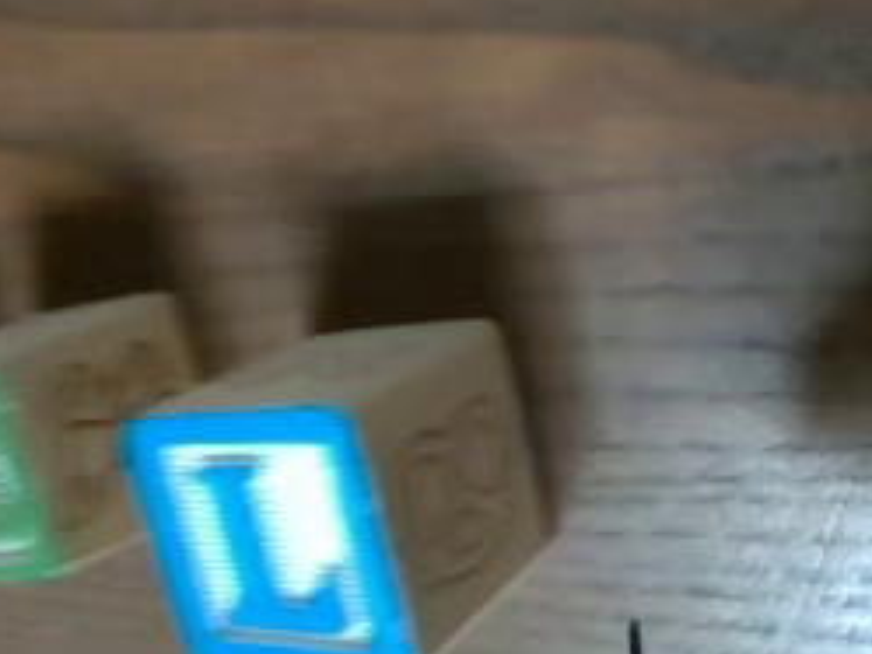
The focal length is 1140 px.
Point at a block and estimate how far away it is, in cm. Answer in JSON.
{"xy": [334, 470], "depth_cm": 10.8}
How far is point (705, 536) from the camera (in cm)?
12.9
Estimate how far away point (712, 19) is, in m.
0.110
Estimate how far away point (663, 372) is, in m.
0.124
